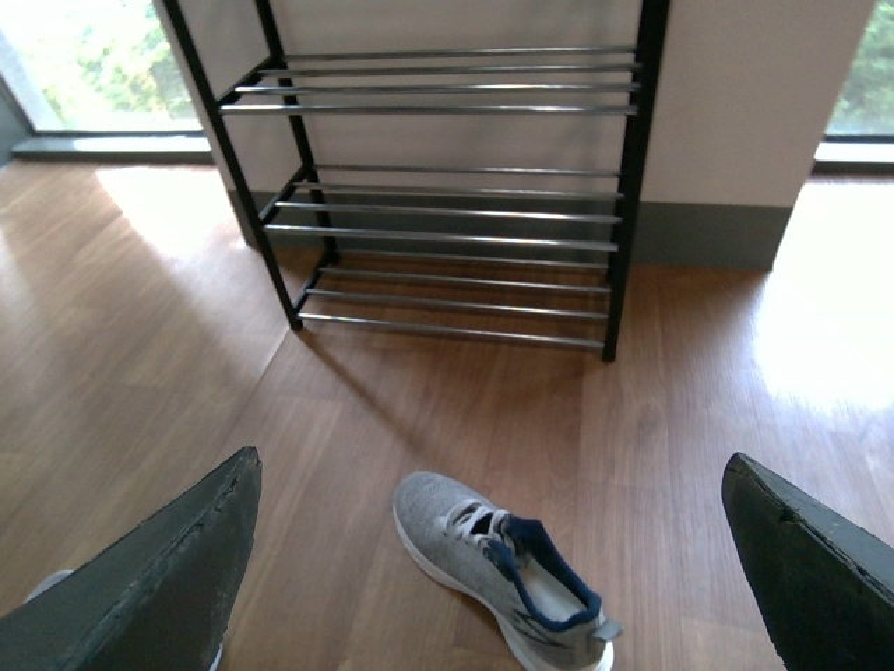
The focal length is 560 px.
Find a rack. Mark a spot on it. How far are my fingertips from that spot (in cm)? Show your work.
Where the fingertips would meet: at (491, 467), depth ~ 10.0 cm
Rack: at (551, 276), depth ~ 92.7 cm
Ahead = object depth - fingertip depth = 92.7 - 10.0 = 82.7 cm
Right of the fingertips ~ 16.5 cm
Down from the fingertips ~ -13.2 cm
Total distance = sqrt(ahead**2 + right**2 + down**2) = sqrt(82.7**2 + 16.5**2 + (-13.2)**2) = 85.4 cm
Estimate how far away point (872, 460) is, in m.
0.630
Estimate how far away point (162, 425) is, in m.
0.753
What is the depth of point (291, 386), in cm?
78.3
